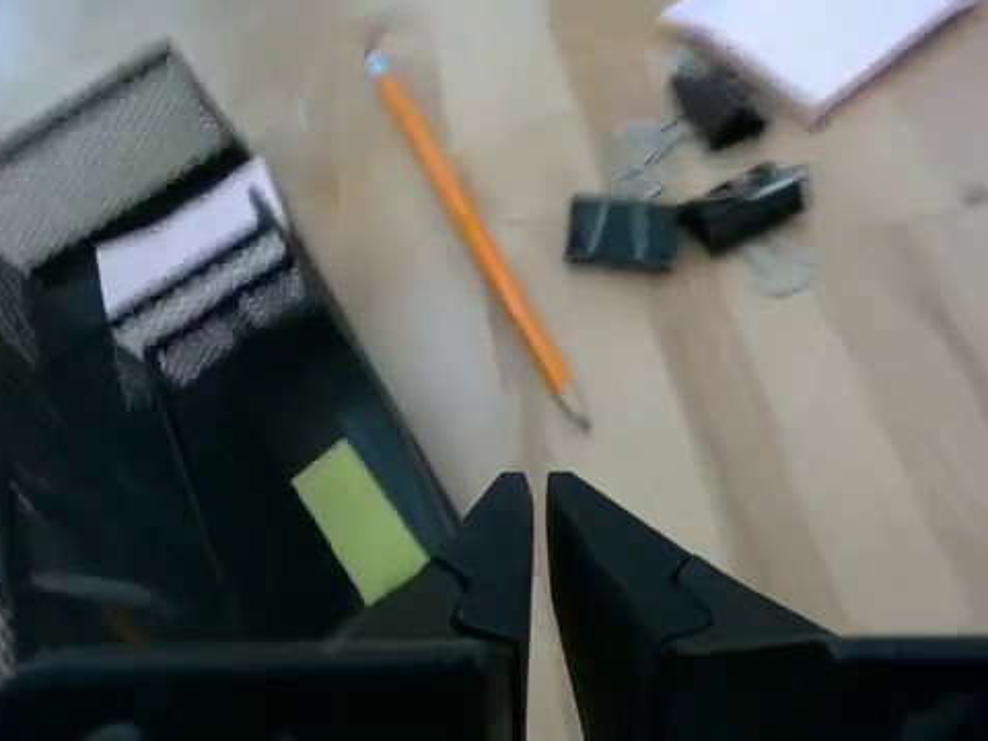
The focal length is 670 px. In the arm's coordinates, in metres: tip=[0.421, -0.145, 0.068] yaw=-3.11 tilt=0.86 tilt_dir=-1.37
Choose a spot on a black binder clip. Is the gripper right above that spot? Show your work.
Black binder clip: pixel (758, 198)
Where the gripper would land: (565, 582)
Gap right in the picture: about 0.064 m
Gap up in the picture: about 0.102 m
Picture right, in the arm's axes = (cos(yaw), sin(yaw)) = (cos(-3.11), sin(-3.11)) = (-1.000, -0.032)
Picture up, in the arm's axes = (-sin(yaw), cos(yaw)) = (0.032, -1.000)
Move = gap right * picture right + gap up * picture up = 0.064 * (-1.000, -0.032) + 0.102 * (0.032, -1.000) = (-0.061, -0.104) m
Goal = tip + move = (0.421, -0.145) + (-0.061, -0.104) = (0.360, -0.249) m
Distance to move = sqrt((-0.061)^2 + (-0.104)^2) = 0.121 m
Lined up (within 0.02 m)? 0.121 >= 0.02, so no
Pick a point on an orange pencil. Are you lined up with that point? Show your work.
Orange pencil: pixel (470, 227)
Where the gripper would land: (565, 582)
Gap right in the picture: about -0.023 m
Gap up in the picture: about 0.114 m
Picture right, in the arm's axes = (cos(yaw), sin(yaw)) = (cos(-3.11), sin(-3.11)) = (-1.000, -0.032)
Picture up, in the arm's axes = (-sin(yaw), cos(yaw)) = (0.032, -1.000)
Move = gap right * picture right + gap up * picture up = -0.023 * (-1.000, -0.032) + 0.114 * (0.032, -1.000) = (0.027, -0.113) m
Goal = tip + move = (0.421, -0.145) + (0.027, -0.113) = (0.448, -0.258) m
Distance to move = sqrt(0.027^2 + (-0.113)^2) = 0.116 m
Lined up (within 0.02 m)? 0.116 >= 0.02, so no
